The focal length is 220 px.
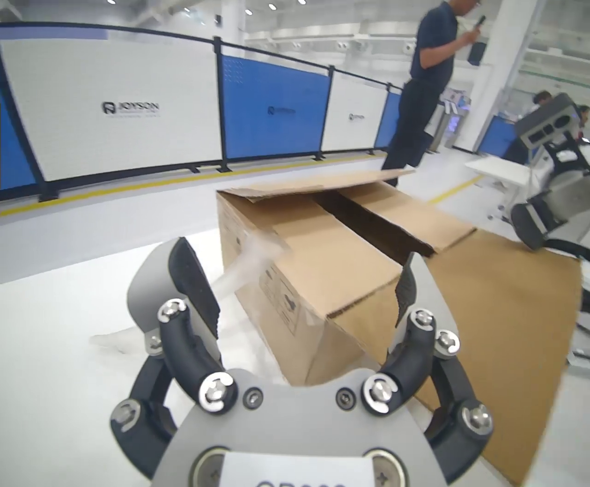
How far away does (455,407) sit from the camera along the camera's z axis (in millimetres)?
64

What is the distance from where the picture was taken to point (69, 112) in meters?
1.45

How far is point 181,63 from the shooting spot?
5.855 feet

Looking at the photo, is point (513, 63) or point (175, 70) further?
point (513, 63)

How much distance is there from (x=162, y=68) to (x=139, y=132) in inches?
22.20

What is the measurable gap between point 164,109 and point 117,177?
0.74m

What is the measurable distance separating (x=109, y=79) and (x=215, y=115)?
0.88 m

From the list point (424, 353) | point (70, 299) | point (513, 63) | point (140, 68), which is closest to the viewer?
point (424, 353)

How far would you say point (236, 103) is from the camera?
2.27 metres

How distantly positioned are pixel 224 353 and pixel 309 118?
3.31 meters

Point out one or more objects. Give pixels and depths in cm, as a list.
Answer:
- brown cardboard box [322,259]: 20.2 cm

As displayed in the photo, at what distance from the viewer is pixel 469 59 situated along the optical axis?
4.19m

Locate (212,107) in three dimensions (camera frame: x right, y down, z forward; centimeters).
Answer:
(-86.0, -135.1, 212.8)

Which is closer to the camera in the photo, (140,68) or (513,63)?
(140,68)

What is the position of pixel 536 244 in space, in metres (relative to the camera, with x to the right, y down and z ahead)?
(0.285, 0.001, 0.244)

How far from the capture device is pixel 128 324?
0.980ft

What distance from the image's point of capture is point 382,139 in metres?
4.17

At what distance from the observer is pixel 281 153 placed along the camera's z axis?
2977 mm
